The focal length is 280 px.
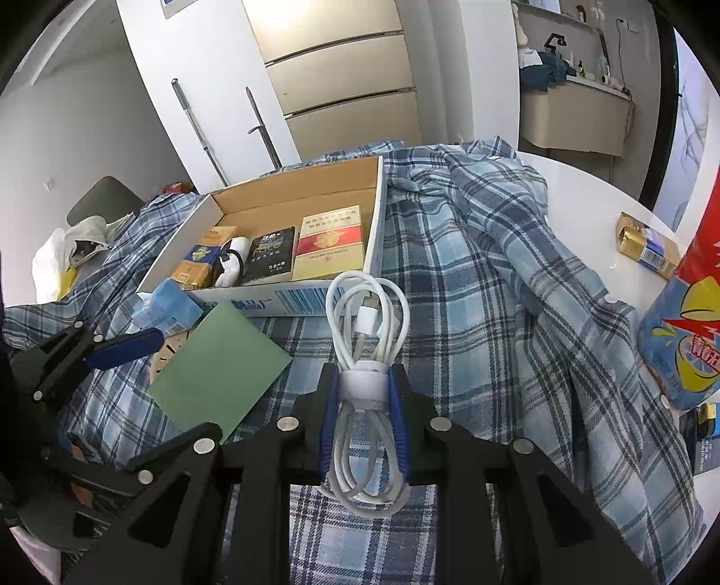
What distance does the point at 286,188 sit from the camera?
312 mm

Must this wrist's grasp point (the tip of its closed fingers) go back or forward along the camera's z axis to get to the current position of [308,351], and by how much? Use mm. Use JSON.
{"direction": "forward", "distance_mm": 57}

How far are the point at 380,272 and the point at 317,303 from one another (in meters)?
0.055

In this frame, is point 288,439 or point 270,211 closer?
point 288,439

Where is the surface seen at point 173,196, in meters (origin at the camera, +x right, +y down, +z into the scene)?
(-0.362, -0.202, 0.423)

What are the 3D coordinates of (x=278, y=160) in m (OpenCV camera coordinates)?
(-0.403, -0.697, 1.215)

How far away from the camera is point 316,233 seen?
229 mm

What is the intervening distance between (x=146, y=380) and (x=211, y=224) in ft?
0.729

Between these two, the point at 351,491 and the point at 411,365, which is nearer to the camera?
the point at 351,491

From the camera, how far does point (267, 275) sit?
0.211 meters

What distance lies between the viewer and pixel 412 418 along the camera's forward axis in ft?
0.273

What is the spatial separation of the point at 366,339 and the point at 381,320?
1.3cm

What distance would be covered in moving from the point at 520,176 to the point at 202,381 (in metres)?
0.317

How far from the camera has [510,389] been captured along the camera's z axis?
0.438 ft

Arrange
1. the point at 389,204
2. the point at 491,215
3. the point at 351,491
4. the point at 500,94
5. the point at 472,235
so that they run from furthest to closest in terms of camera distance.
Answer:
the point at 500,94 > the point at 389,204 > the point at 472,235 > the point at 491,215 > the point at 351,491

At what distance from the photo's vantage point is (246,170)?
1.529m

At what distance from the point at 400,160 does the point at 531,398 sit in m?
0.298

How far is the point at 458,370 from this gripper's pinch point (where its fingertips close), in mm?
62

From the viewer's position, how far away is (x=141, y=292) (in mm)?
219

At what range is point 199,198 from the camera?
1.376 feet

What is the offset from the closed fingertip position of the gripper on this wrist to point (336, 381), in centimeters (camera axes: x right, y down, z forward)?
(-1.0, -0.4, -2.1)

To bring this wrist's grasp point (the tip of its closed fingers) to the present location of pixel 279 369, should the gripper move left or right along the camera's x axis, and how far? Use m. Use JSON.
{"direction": "left", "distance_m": 0.052}

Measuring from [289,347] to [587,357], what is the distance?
186mm

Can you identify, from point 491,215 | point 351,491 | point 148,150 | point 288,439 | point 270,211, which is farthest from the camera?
point 148,150

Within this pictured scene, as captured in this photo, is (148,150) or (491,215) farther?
(148,150)

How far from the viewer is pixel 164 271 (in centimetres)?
25.2

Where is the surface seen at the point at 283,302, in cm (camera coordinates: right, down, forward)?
(-5.3, 0.1, 19.0)
